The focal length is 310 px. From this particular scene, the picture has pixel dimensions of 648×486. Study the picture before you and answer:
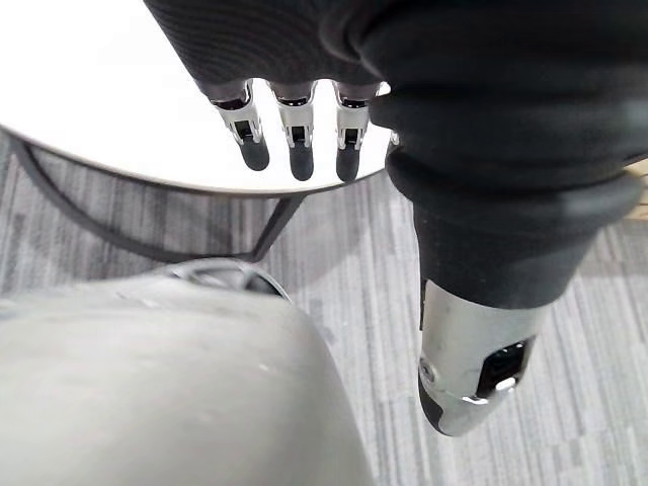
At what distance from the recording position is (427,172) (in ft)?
0.21

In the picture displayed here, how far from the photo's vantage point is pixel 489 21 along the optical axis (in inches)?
1.75

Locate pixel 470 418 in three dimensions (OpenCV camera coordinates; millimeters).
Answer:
(48, 58, 107)

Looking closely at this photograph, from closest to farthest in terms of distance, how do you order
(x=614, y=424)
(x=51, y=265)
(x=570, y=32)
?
(x=570, y=32)
(x=51, y=265)
(x=614, y=424)

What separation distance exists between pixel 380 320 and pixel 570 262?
717 mm

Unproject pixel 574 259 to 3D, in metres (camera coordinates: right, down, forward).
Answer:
(0.055, 0.002, 0.069)

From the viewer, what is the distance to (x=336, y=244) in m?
0.77

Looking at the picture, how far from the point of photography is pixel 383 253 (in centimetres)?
80.7

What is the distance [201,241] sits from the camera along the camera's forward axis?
0.70 meters

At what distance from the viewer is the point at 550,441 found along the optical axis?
809 mm

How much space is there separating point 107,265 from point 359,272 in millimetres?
557

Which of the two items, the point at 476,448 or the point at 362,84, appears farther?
the point at 476,448

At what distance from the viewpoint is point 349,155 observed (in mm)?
180

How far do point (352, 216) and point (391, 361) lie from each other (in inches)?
14.90

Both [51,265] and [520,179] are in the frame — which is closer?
[520,179]

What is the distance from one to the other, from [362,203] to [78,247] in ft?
2.13

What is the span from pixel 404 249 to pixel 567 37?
80.1 centimetres

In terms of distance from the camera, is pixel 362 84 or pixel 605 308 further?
pixel 605 308

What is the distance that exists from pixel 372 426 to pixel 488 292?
2.419 ft

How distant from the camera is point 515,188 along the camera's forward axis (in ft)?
0.19

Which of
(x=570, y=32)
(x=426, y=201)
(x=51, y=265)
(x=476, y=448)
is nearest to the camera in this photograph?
(x=570, y=32)

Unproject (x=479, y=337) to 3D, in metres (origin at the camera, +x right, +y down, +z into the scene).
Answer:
(0.041, 0.024, 0.086)

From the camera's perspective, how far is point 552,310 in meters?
0.89
